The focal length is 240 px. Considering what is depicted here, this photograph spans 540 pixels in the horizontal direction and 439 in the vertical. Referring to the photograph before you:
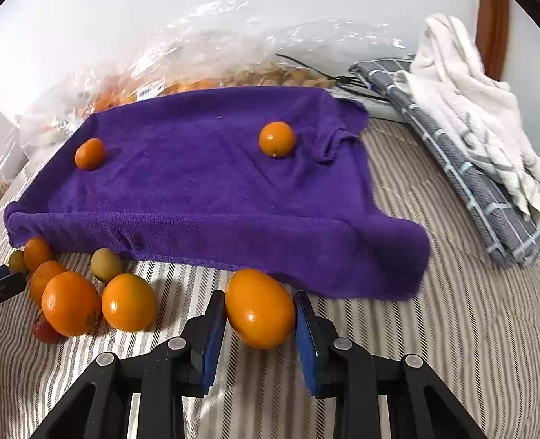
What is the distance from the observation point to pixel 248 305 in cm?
9.5

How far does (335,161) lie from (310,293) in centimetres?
9.6

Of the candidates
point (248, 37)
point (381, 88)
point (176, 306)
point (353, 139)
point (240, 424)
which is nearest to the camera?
point (240, 424)

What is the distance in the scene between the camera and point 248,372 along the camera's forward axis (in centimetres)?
10.6

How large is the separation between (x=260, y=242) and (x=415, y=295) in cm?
10.4

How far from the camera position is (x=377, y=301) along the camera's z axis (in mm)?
129

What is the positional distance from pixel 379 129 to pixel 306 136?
11.8 centimetres

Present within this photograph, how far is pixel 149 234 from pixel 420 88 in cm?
28.6

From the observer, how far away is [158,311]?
129 millimetres

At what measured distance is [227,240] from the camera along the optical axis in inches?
5.10

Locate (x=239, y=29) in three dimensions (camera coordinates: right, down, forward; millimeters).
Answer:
(-42, -292, 283)

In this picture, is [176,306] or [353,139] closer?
[176,306]

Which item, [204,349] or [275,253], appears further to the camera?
[275,253]

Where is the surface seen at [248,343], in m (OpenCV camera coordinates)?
(-0.009, 0.054, 0.095)

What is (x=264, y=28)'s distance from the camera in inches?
10.78

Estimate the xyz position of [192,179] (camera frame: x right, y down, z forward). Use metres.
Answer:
(-0.065, -0.035, 0.197)

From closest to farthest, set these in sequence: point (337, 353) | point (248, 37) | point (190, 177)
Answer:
1. point (337, 353)
2. point (190, 177)
3. point (248, 37)

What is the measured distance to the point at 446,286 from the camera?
5.12 inches

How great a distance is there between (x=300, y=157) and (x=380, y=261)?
0.112m

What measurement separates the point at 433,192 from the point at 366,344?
160mm

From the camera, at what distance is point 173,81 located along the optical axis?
309 mm

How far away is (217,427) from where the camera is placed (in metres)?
0.085

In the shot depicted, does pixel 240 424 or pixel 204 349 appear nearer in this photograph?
pixel 204 349
